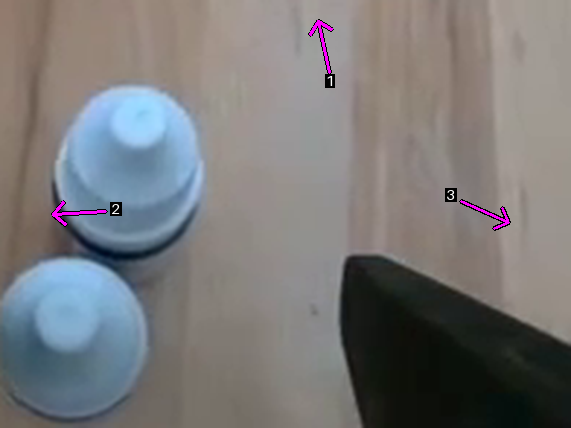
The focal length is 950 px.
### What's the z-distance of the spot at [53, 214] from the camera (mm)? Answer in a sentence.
Measured from the camera, the spot at [53, 214] is 139 mm away.

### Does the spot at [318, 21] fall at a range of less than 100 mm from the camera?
No

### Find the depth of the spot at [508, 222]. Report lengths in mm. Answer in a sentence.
The spot at [508, 222] appears at a camera distance of 155 mm.

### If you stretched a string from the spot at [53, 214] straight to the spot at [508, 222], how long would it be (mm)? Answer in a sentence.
The segment joining the spot at [53, 214] and the spot at [508, 222] has a length of 69 mm.

